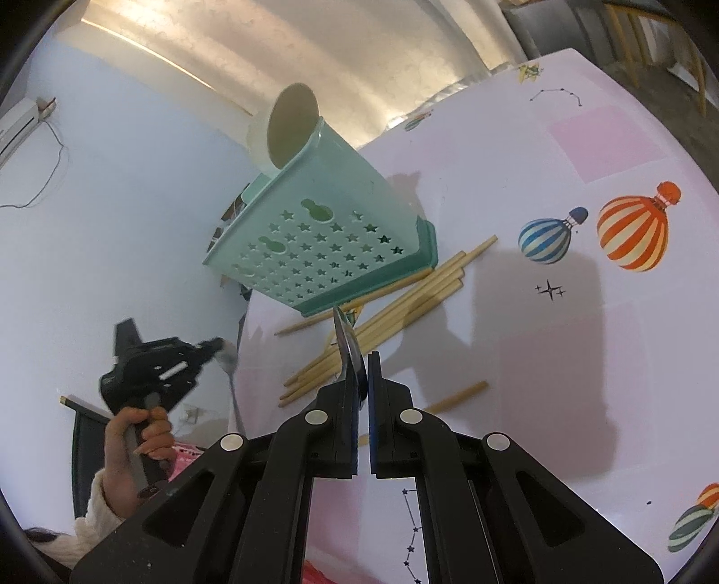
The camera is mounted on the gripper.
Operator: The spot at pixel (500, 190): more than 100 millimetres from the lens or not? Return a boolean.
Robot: True
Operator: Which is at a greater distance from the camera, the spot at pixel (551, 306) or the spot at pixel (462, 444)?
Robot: spot at pixel (551, 306)
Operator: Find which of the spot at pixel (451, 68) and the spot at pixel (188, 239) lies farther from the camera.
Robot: spot at pixel (188, 239)
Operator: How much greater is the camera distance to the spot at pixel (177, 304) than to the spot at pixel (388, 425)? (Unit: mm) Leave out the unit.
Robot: 1153
